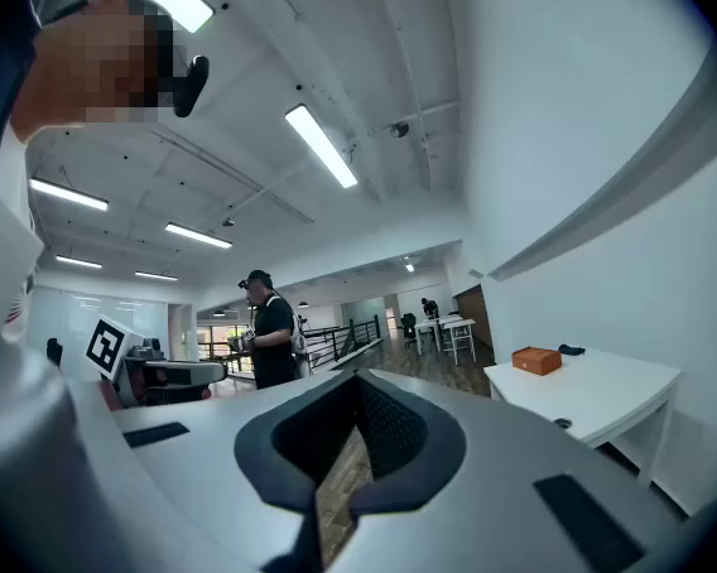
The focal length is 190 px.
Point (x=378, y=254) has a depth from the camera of 3.3 m.
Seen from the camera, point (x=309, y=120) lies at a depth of 1.3 m.
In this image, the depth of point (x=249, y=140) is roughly 1.8 m.
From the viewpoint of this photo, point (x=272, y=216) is 3.7 m away.
